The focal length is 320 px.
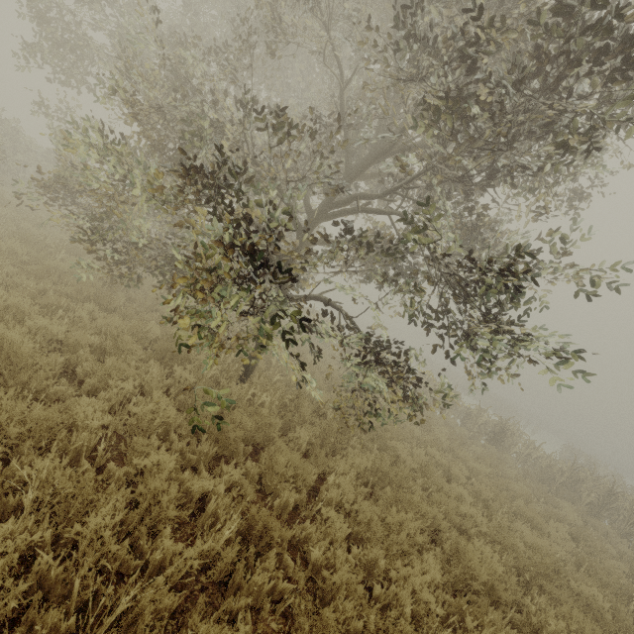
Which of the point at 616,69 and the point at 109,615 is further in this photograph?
the point at 616,69

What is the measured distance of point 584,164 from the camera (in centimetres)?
491

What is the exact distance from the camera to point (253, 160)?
6770mm

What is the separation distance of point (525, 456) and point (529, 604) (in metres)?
13.0

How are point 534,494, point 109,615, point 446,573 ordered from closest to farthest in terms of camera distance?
point 109,615
point 446,573
point 534,494

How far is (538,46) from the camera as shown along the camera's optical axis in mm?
3531

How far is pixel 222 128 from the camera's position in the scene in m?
6.43

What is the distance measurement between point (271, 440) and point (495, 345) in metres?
4.28

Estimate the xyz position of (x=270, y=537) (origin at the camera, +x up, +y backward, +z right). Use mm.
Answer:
(-2599, -3738, -543)

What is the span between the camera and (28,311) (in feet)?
17.2

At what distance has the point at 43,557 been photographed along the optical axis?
263 centimetres

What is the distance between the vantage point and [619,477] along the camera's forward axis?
21188 millimetres

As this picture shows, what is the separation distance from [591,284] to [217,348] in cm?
465

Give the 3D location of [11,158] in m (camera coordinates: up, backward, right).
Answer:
(7.60, -15.16, -14.61)

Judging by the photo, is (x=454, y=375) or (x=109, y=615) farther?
(x=454, y=375)

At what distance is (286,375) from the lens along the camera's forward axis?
947 centimetres

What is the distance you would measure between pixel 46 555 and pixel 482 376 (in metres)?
5.67

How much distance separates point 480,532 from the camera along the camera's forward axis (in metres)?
6.46

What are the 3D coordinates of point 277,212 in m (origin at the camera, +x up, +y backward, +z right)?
(1.33, -4.04, -0.50)

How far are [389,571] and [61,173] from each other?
10.3 metres

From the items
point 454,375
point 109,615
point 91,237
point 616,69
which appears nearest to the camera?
point 109,615

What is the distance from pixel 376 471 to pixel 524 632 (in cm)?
301

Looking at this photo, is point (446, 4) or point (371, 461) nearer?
point (446, 4)
